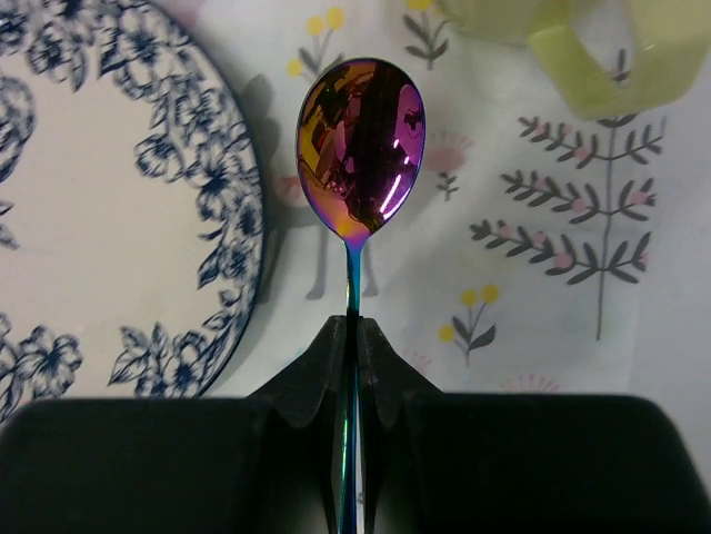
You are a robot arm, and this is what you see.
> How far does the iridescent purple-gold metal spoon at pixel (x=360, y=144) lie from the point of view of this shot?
roughly 0.120 metres
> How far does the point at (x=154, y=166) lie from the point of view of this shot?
roughly 0.203 metres
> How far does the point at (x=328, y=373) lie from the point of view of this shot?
roughly 0.100 metres
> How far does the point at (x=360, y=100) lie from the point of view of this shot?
roughly 0.117 metres
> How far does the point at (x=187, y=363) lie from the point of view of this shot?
roughly 0.203 metres
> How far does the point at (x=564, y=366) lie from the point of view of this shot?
roughly 0.189 metres
